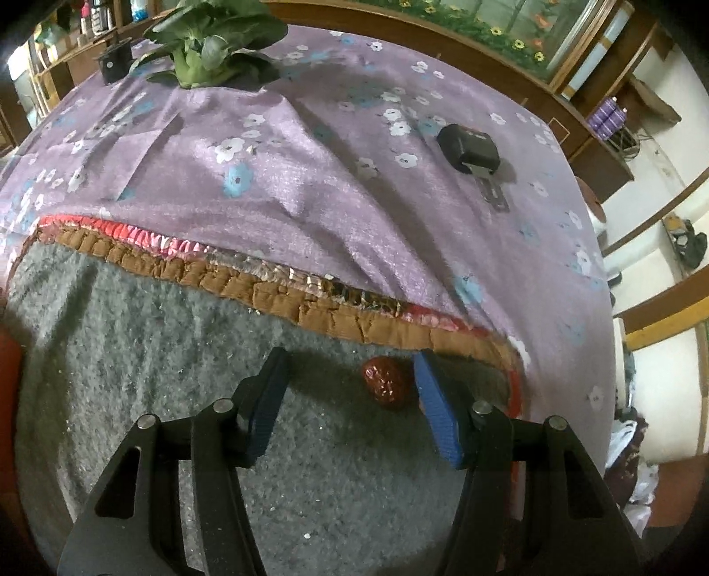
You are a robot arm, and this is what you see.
The surface at x=537, y=97 appears at a camera distance of 74.0 cm.
The nearer to the camera, of the surface at x=244, y=157 and the surface at x=383, y=394, is the surface at x=383, y=394.
Between the surface at x=402, y=506 and the surface at x=237, y=227, the one closer to the camera is the surface at x=402, y=506.
